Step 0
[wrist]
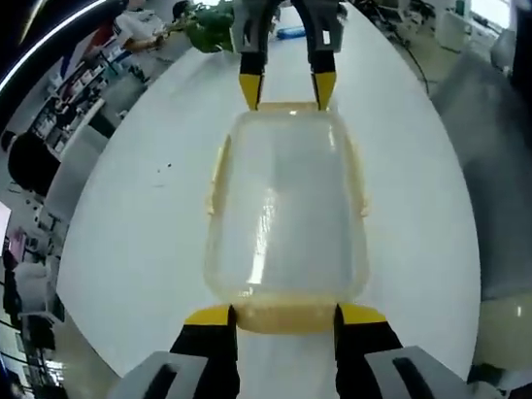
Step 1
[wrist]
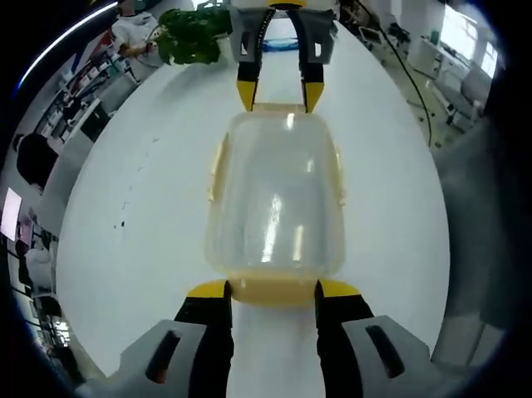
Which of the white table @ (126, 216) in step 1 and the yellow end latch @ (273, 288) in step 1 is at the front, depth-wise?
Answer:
the yellow end latch
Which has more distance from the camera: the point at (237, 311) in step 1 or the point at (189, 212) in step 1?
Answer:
the point at (189, 212) in step 1
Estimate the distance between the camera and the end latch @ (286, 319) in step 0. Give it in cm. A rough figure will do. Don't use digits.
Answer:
ten centimetres
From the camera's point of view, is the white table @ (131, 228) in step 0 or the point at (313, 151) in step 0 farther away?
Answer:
the white table @ (131, 228) in step 0
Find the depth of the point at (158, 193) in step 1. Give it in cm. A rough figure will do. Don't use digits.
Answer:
twenty-seven centimetres
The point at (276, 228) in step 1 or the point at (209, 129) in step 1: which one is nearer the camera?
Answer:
the point at (276, 228) in step 1
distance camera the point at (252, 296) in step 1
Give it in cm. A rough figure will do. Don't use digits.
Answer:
eleven centimetres
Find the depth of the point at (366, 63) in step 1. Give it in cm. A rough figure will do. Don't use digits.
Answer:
thirty-nine centimetres
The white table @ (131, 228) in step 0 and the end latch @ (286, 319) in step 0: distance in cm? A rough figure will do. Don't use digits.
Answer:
forty-two centimetres
